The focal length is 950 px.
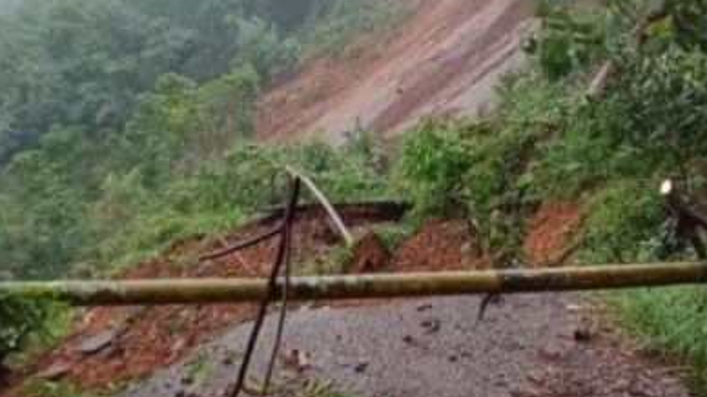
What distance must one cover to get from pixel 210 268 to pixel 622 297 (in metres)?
3.16

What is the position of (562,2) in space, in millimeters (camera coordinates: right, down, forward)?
(3243, -3043, 14500)

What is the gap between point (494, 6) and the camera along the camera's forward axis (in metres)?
23.6

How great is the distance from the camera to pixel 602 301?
13.6ft

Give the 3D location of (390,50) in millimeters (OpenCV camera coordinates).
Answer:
(990, -3931, 24940)

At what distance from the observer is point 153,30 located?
2761cm

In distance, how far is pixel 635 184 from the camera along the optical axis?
5.42 meters

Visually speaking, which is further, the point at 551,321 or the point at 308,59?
the point at 308,59

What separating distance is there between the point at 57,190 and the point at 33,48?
1483 cm

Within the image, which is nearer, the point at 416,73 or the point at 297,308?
the point at 297,308

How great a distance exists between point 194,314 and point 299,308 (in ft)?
3.83

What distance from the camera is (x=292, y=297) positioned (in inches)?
44.4

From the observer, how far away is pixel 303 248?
674cm

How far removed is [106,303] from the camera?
1.06 meters

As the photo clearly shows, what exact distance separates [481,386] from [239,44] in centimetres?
2411

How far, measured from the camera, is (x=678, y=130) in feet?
12.7

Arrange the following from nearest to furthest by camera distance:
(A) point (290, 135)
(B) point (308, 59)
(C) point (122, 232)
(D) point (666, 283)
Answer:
1. (D) point (666, 283)
2. (C) point (122, 232)
3. (A) point (290, 135)
4. (B) point (308, 59)

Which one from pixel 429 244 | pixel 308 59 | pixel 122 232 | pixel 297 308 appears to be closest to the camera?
pixel 297 308

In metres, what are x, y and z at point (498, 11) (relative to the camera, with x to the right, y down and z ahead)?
(3.56, -4.59, 23.01)

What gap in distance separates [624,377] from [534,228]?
2.79 meters

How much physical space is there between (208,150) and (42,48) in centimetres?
1178

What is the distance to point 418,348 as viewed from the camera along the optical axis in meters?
3.71

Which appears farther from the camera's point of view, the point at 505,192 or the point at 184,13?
the point at 184,13
